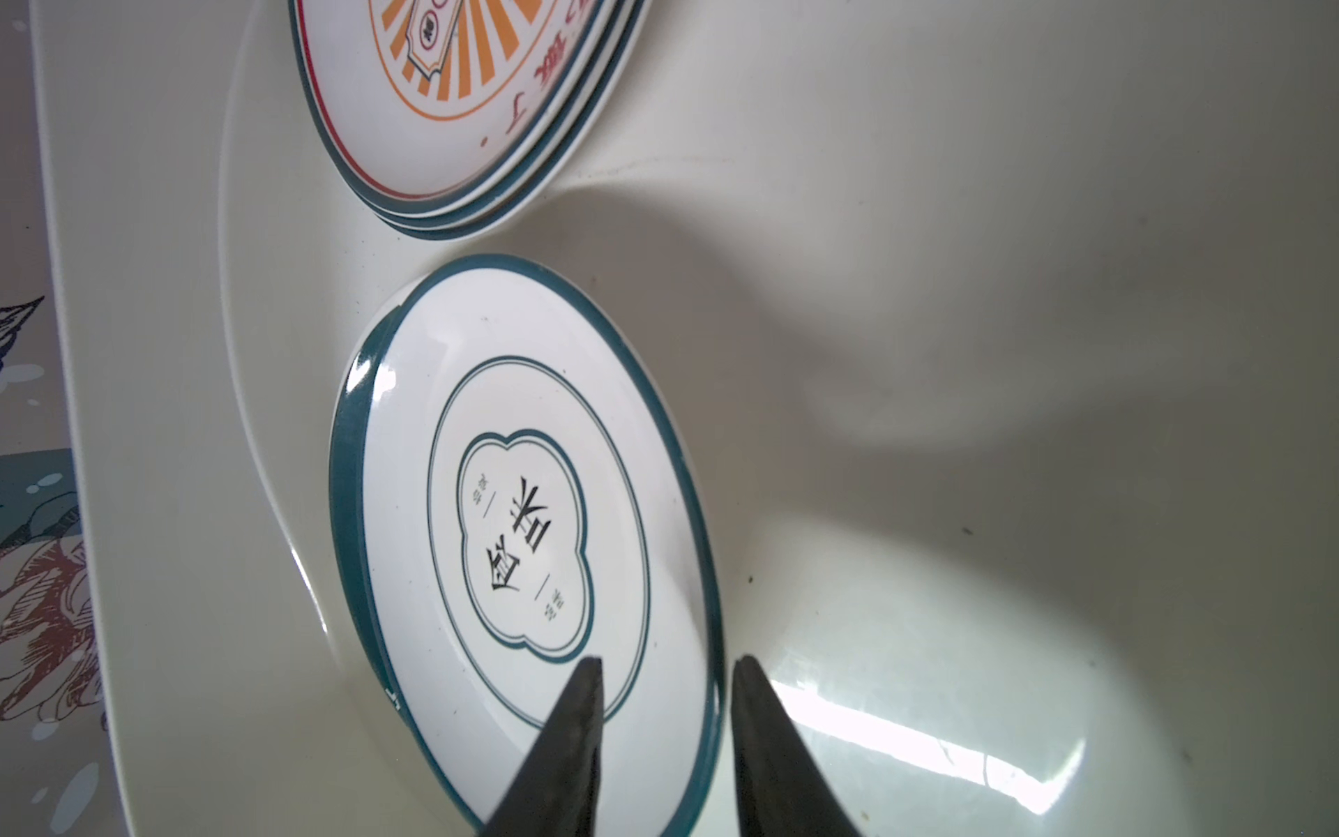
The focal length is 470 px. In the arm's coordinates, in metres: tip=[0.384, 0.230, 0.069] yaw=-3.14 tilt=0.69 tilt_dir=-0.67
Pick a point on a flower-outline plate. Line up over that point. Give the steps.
Flower-outline plate: at (522, 536)
Where the gripper would land: (750, 593)
Offset right in the image ≈ -0.076 m
Offset up in the image ≈ 0.007 m
Image right, in the arm's axes = (cos(yaw), sin(yaw)) = (cos(-3.14), sin(-3.14)) = (-1.000, -0.002)
Image up, in the arm's axes = (-sin(yaw), cos(yaw)) = (0.002, -1.000)
Move = offset right × image right + offset up × image up = -0.076 × (-1.000, -0.002) + 0.007 × (0.002, -1.000) = (0.076, -0.007) m
New position = tip + move = (0.384, 0.230) + (0.076, -0.007) = (0.460, 0.223) m
Distance to move = √(0.076² + (-0.007)²) = 0.076 m
Lined up before the move (within 0.02 m)? 0.076 ≥ 0.02, so no
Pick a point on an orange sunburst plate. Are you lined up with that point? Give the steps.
Orange sunburst plate: at (464, 65)
Where the gripper would land: (750, 593)
Offset right in the image ≈ -0.092 m
Offset up in the image ≈ 0.152 m
Image right, in the arm's axes = (cos(yaw), sin(yaw)) = (cos(-3.14), sin(-3.14)) = (-1.000, -0.002)
Image up, in the arm's axes = (-sin(yaw), cos(yaw)) = (0.002, -1.000)
Move = offset right × image right + offset up × image up = -0.092 × (-1.000, -0.002) + 0.152 × (0.002, -1.000) = (0.092, -0.152) m
New position = tip + move = (0.384, 0.230) + (0.092, -0.152) = (0.476, 0.078) m
Distance to move = √(0.092² + (-0.152)²) = 0.178 m
Lined up (within 0.02 m)? 0.178 ≥ 0.02, so no
